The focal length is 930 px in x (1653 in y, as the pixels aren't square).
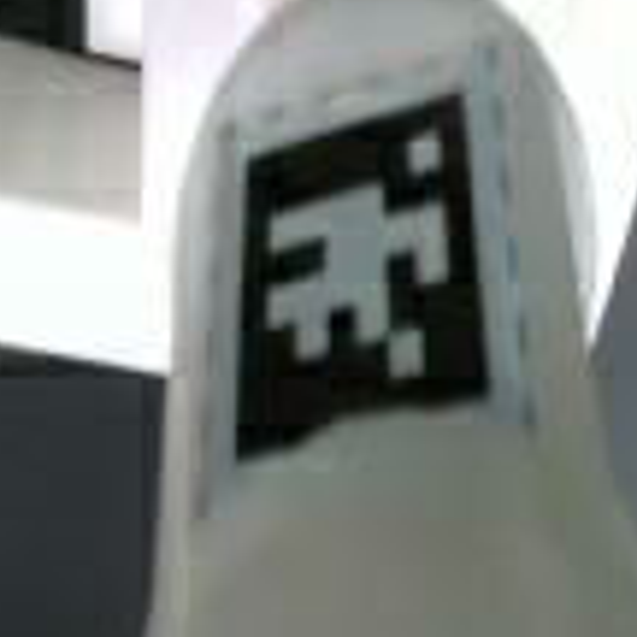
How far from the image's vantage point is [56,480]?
0.238m

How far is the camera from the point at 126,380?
0.227 metres

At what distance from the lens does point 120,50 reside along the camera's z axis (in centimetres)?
19.2

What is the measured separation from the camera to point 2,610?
0.255 metres

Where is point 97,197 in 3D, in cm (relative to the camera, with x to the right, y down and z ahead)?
(-4.2, -1.3, 17.7)

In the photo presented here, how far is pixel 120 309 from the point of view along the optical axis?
0.181 metres

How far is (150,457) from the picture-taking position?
23.7 cm

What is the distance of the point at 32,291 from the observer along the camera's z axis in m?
0.179

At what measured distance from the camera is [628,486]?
25.0 centimetres

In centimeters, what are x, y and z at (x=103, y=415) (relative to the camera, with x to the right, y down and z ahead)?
(-5.3, 1.4, 23.1)

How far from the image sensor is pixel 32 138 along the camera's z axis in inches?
7.12
